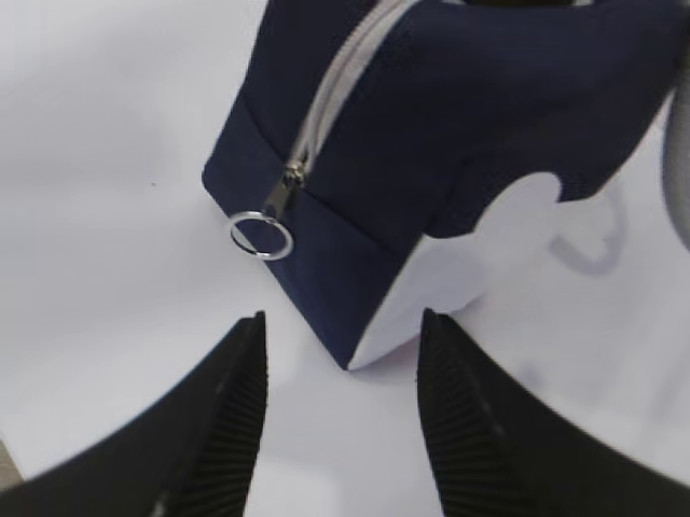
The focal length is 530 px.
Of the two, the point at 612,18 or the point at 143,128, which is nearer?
the point at 612,18

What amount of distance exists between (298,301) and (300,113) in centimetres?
11.0

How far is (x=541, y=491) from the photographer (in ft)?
0.195

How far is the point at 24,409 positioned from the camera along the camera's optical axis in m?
0.233

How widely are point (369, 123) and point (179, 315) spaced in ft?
0.536

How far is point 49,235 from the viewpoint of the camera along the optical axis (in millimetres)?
274

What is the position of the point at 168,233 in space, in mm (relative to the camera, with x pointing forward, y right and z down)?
(295, -99, -3)

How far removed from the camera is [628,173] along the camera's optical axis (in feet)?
1.507

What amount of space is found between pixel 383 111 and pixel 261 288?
164 mm

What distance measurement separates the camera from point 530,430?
0.245ft

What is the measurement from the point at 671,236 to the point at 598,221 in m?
0.068

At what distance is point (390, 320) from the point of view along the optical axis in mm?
240

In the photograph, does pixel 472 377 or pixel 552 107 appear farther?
pixel 552 107

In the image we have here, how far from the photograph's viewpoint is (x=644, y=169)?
470 mm

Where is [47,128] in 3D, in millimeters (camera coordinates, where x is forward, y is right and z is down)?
(310, -174, -64)

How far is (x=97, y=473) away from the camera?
0.209 feet

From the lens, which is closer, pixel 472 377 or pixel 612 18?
pixel 472 377

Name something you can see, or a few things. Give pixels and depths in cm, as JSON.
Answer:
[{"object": "bag", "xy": [454, 117], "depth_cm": 15.1}, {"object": "white panel", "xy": [474, 249], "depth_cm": 21.1}]
